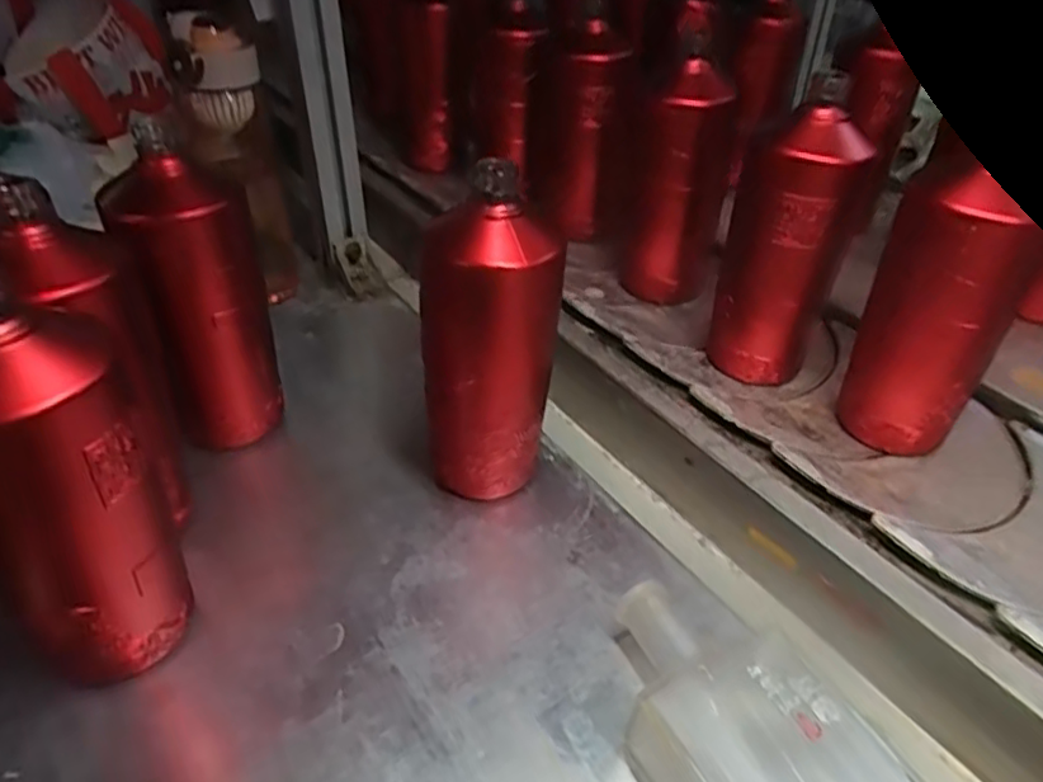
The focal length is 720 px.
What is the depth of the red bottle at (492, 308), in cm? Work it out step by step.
Edge pixels: (492, 157), (492, 501)
True size ≈ 21.1 cm
Apparent size = 501 − 157 = 344 px
Distance = focal length × true size ÷ apparent size = 720 × 21.1 ÷ 344 = 44.2 cm
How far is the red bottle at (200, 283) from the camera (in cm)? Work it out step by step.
Edge pixels: (138, 116), (266, 434)
True size ≈ 22.6 cm
Apparent size = √((266 − 138)² + (434 − 116)²) = 343 px
Distance = focal length × true size ÷ apparent size = 720 × 22.6 ÷ 343 = 47.4 cm
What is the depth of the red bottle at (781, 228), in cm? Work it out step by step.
Edge pixels: (837, 74), (741, 383)
True size ≈ 22.5 cm
Apparent size = √((837 − 741)² + (383 − 74)²) = 324 px
Distance = focal length × true size ÷ apparent size = 720 × 22.5 ÷ 324 = 50.0 cm
